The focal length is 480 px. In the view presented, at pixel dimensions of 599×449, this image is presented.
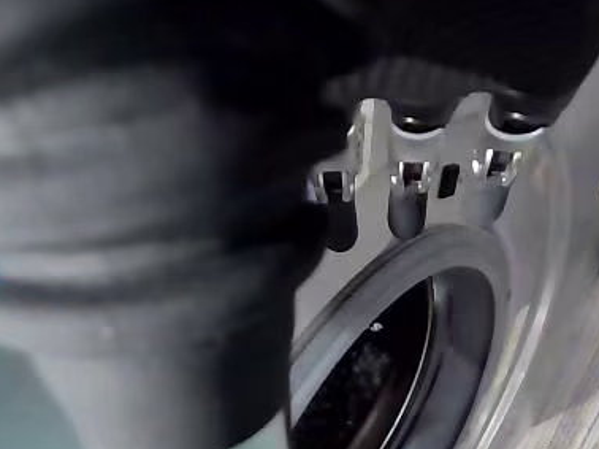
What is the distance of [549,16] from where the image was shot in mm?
71

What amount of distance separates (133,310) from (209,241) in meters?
0.010

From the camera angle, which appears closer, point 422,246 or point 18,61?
point 18,61

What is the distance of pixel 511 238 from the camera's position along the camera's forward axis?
13.97 inches

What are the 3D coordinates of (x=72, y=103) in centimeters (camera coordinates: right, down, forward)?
(-1.9, -1.0, 4.6)

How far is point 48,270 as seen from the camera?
5.1cm

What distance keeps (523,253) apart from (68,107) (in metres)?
0.399

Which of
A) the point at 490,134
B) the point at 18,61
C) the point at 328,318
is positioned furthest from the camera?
the point at 328,318

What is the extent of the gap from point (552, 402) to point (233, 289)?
813mm

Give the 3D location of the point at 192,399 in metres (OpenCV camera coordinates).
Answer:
(-0.012, 0.020, 0.055)

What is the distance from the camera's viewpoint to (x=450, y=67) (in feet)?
0.248

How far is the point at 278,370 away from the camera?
0.062 meters

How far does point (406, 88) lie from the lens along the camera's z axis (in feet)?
0.251

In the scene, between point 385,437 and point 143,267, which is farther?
point 385,437

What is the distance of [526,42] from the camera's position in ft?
0.241

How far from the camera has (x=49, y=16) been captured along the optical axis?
0.043m

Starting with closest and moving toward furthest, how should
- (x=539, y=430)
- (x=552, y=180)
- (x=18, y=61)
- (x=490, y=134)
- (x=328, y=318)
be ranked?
(x=18, y=61)
(x=490, y=134)
(x=328, y=318)
(x=552, y=180)
(x=539, y=430)

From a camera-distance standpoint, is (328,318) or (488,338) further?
(488,338)

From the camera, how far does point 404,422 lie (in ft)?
1.530

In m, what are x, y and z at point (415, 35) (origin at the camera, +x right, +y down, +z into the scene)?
(0.016, -0.026, 0.066)

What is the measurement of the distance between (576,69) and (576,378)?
73.5 centimetres

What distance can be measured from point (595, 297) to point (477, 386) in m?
0.299

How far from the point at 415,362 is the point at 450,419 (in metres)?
0.072
